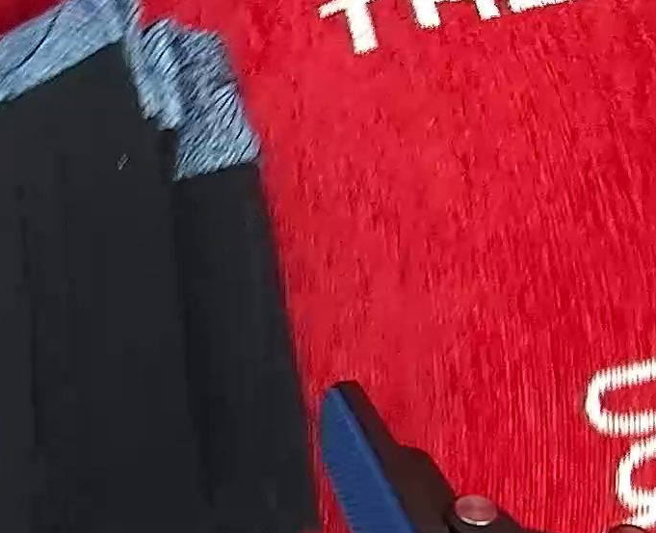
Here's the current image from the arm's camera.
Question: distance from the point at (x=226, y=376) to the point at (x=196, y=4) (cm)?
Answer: 15.2 cm.

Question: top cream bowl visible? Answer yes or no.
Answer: No.

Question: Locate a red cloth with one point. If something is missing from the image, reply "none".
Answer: (x=555, y=163)

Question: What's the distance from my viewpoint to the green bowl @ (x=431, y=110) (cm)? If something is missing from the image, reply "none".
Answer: none

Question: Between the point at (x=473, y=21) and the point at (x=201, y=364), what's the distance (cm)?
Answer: 14.7 cm.

